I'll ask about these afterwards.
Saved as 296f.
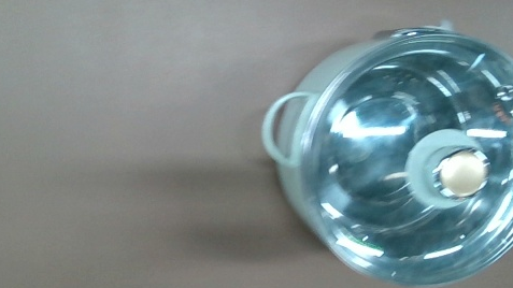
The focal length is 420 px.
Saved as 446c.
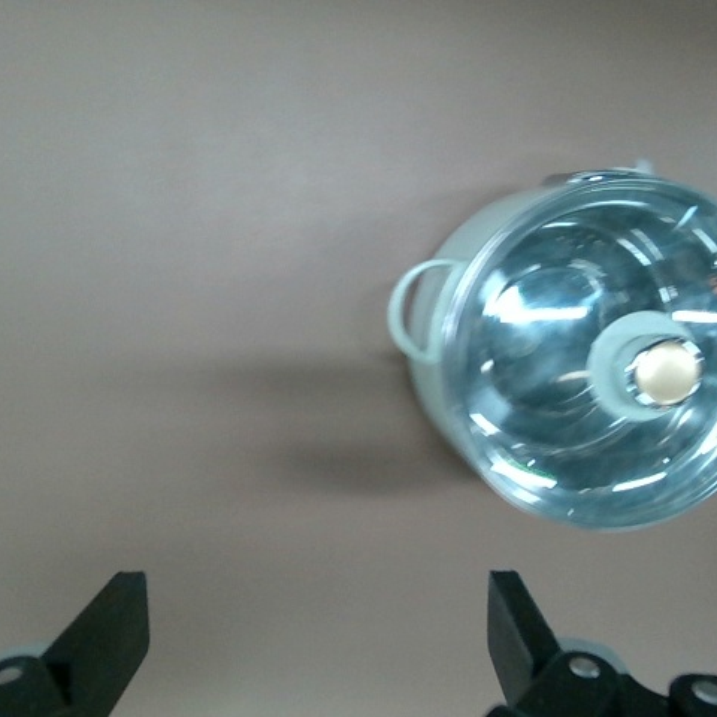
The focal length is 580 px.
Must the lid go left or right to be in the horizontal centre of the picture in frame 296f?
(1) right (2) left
2
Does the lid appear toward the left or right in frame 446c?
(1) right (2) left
1
